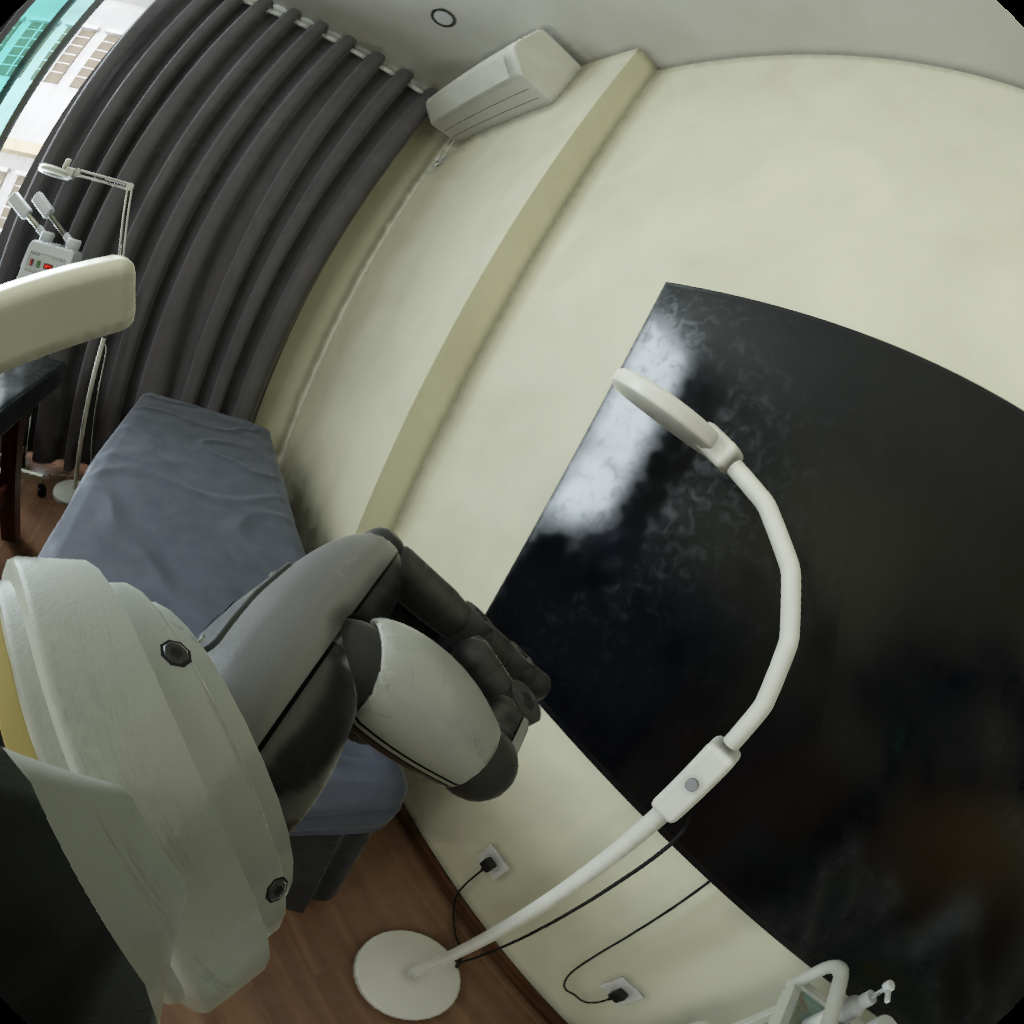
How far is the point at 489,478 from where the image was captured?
1115mm

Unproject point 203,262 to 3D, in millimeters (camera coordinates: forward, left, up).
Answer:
(1463, 1536, 1242)

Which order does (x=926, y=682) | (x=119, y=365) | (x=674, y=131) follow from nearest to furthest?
1. (x=926, y=682)
2. (x=674, y=131)
3. (x=119, y=365)

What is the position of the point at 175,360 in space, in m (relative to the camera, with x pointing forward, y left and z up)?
(1.646, 1.772, 0.798)

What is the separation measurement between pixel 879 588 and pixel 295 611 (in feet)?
2.157

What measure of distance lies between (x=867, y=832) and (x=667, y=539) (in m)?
0.595

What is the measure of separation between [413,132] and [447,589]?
270.2cm

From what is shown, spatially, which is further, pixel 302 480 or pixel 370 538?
pixel 302 480

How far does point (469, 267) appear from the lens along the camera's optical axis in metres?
1.204

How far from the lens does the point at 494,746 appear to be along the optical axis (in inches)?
3.16

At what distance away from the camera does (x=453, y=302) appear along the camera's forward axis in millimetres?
1214

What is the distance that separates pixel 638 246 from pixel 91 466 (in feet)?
5.138

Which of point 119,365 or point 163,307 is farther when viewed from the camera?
point 163,307

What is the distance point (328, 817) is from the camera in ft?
1.521

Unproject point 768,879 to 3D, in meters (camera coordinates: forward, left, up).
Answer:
(0.396, -0.399, -0.571)

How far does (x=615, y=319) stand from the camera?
0.923m

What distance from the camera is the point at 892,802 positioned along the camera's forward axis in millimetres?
317

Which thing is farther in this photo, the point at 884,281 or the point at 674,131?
the point at 674,131

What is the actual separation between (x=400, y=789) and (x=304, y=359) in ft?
7.930

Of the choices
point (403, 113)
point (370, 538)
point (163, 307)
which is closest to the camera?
point (370, 538)

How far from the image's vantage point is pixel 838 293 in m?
0.554

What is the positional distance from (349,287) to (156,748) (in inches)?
107.08

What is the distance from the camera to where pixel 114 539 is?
60.8cm
